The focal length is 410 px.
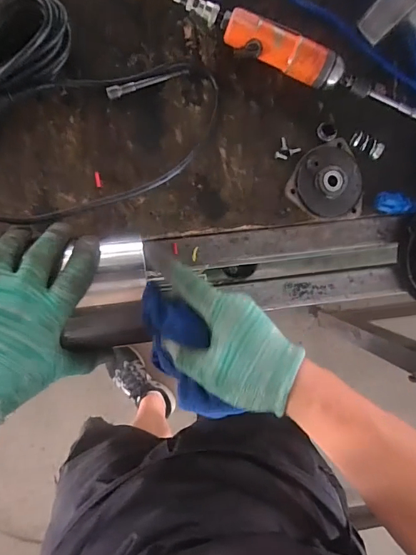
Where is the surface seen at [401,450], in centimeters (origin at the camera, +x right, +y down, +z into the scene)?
(14.5, 12.9, 30.5)

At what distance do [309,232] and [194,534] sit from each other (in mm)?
344

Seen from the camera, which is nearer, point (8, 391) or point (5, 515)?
point (8, 391)

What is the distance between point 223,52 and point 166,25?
74 mm

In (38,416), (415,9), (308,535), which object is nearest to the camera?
(308,535)

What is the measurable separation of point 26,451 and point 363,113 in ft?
4.427

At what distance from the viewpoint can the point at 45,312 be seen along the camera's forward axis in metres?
0.333

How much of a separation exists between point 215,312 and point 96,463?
15.91 inches

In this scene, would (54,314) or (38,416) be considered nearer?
(54,314)

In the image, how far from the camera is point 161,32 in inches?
18.90

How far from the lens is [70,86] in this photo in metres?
0.466

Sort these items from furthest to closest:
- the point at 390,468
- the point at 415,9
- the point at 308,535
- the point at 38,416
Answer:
1. the point at 38,416
2. the point at 415,9
3. the point at 308,535
4. the point at 390,468

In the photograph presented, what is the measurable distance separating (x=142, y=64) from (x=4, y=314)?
0.329m

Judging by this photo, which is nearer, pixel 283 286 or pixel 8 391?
pixel 8 391

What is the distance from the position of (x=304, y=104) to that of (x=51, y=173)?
316mm

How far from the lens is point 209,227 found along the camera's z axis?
494mm

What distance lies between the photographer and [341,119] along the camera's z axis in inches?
19.90

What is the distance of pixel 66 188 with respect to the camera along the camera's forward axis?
1.552 feet

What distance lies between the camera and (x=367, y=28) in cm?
47.2

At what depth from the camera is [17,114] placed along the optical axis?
1.500ft

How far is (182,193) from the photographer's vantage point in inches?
19.28

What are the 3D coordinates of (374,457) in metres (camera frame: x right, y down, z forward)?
(0.128, 0.138, 0.312)

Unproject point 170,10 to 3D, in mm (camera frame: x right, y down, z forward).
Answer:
(-44, -312, 479)
